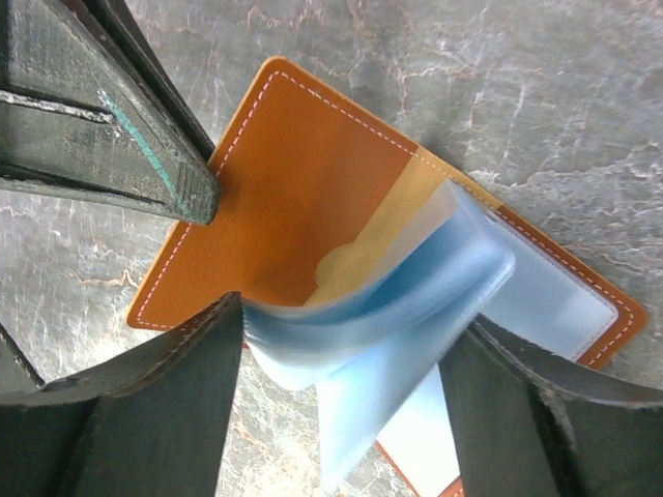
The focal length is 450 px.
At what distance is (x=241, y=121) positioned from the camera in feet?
0.41

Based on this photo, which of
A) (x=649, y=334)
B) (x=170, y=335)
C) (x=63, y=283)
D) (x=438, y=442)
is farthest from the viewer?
(x=63, y=283)

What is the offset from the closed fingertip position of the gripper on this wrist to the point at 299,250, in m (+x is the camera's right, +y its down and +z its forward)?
(-0.013, -0.017, 0.003)

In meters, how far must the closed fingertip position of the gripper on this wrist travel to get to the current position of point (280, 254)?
0.03

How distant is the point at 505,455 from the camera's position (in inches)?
3.25

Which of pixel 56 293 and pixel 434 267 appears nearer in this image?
pixel 434 267

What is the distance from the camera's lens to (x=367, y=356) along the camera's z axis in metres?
0.13

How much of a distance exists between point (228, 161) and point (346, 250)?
0.05 meters

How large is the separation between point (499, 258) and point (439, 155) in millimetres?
70

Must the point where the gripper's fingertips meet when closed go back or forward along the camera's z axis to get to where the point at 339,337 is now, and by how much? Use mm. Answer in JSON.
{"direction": "back", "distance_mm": 19}

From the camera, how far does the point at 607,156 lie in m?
0.14

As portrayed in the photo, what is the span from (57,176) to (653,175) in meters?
0.18

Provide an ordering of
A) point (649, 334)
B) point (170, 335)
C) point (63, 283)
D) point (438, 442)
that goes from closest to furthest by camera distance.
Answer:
point (170, 335) → point (649, 334) → point (438, 442) → point (63, 283)

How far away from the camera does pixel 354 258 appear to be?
15.6 centimetres

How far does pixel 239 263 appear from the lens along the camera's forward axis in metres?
0.15

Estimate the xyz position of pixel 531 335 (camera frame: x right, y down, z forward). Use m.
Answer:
(0.066, 0.029, 0.146)

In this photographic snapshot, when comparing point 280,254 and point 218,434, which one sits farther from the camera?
point 280,254

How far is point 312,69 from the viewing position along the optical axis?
20.1cm

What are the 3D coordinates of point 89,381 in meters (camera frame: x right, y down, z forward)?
(-0.041, 0.023, 0.077)

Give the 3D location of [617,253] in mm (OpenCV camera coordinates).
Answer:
(92, 1, 141)

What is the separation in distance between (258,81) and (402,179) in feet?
0.19

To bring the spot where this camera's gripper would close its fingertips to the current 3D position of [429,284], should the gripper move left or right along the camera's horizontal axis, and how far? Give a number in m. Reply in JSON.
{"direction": "right", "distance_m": 0.024}

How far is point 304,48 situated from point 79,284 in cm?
20.7

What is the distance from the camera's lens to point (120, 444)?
6.7cm

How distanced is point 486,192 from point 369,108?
6.4 cm

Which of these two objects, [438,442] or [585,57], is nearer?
[585,57]

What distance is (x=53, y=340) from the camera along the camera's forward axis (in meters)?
0.30
